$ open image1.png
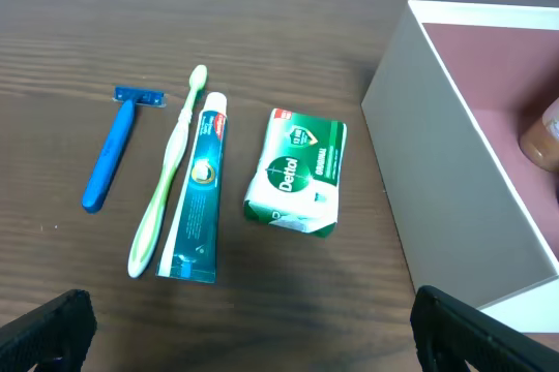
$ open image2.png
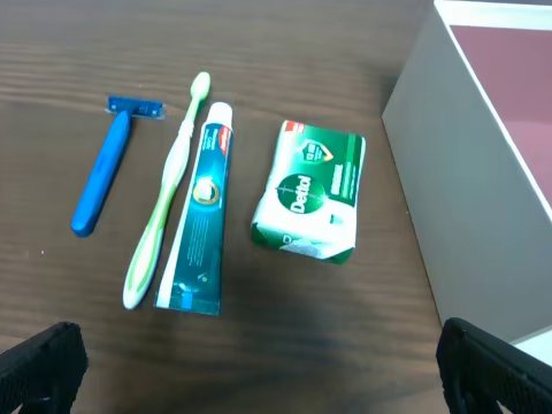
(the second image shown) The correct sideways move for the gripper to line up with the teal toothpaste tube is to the left.
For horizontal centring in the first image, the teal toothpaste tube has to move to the right.
